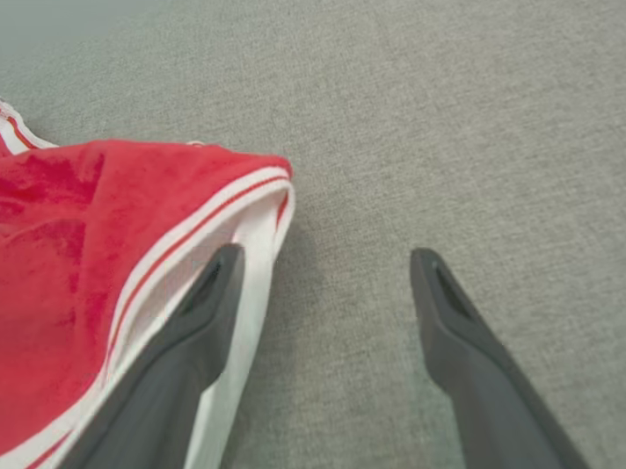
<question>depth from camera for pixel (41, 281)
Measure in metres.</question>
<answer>0.145 m.</answer>
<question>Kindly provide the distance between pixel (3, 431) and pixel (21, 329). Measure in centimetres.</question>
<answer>3.4 cm.</answer>
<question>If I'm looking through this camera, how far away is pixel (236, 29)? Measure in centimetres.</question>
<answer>25.7 cm.</answer>
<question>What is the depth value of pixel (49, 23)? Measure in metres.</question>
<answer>0.608 m.</answer>
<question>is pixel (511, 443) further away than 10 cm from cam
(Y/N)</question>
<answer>N.</answer>
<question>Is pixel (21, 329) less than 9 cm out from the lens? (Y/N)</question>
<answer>N.</answer>
